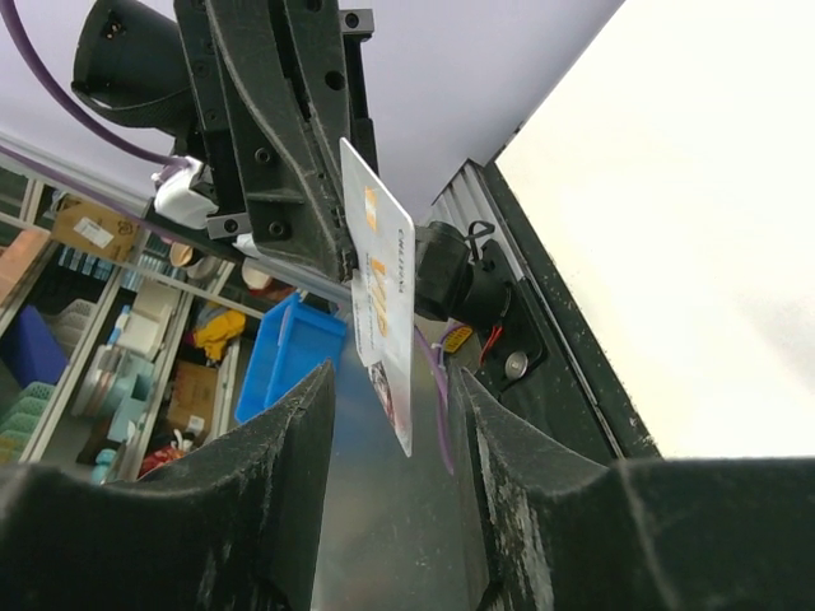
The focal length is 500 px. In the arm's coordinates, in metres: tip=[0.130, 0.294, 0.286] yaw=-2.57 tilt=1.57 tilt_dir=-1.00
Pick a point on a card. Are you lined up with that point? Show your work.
Card: at (381, 299)
Going straight down, the gripper lands at: (791, 531)
Gap right in the picture ≈ 0.007 m (measured parallel to the ground, though from here the point appears left of the landing spot)
Gap up in the picture ≈ 0.020 m
Picture right, in the arm's axes = (cos(yaw), sin(yaw)) = (cos(-2.57), sin(-2.57)) = (-0.841, -0.541)
Picture up, in the arm's axes = (-sin(yaw), cos(yaw)) = (0.541, -0.841)
Move = gap right × picture right + gap up × picture up = 0.007 × (-0.841, -0.541) + 0.020 × (0.541, -0.841) = (0.005, -0.021) m
Goal = tip + move = (0.130, 0.294) + (0.005, -0.021) = (0.135, 0.273) m
Length of the move = √(0.005² + (-0.021)²) = 0.022 m
Lined up (within 0.02 m)? 0.022 ≥ 0.02, so no
